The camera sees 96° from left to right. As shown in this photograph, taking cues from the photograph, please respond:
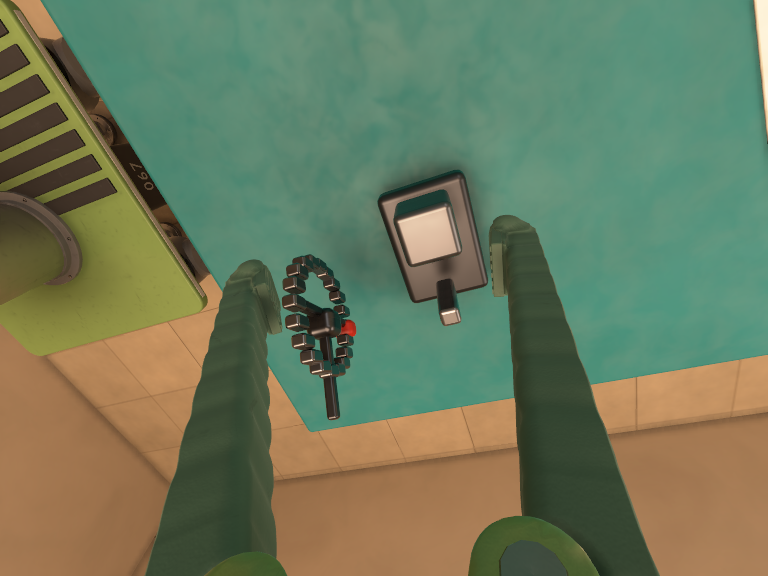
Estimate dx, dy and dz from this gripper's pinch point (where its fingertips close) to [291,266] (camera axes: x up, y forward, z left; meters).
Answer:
(0.003, 0.050, 0.073)

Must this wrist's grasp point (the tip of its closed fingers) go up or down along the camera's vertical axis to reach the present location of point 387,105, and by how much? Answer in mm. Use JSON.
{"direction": "up", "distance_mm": 157}

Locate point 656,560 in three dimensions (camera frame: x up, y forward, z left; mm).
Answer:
(-895, 1147, -895)

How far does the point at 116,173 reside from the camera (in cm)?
62.5

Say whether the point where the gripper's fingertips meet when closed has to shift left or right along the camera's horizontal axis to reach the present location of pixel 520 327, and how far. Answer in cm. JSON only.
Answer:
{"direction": "right", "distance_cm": 4.7}

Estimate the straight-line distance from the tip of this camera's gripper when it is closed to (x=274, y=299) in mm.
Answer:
71

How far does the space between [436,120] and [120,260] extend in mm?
706

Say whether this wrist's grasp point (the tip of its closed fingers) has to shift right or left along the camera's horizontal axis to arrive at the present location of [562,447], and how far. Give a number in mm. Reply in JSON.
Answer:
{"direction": "right", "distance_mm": 39}

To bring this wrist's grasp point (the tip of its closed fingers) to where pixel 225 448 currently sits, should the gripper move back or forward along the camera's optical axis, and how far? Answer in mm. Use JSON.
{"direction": "back", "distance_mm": 145}

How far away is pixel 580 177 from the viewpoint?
34.5cm

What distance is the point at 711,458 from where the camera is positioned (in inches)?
52.85

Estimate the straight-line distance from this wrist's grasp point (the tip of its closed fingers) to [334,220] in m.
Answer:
0.17

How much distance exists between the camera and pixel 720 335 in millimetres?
418

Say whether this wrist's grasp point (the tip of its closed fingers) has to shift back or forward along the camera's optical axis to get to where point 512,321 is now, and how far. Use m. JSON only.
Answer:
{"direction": "back", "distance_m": 0.108}

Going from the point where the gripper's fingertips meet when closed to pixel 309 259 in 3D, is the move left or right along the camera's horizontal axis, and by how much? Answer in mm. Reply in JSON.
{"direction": "left", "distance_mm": 63}

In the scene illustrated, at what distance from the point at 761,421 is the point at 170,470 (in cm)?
280.7

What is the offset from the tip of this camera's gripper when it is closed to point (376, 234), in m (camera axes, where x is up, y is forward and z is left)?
(0.045, 0.158, 0.006)

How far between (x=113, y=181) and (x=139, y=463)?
189.1 cm

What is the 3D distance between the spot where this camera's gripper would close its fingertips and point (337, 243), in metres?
0.18

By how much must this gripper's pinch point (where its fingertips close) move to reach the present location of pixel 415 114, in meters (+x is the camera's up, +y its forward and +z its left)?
(0.150, 0.097, -0.032)
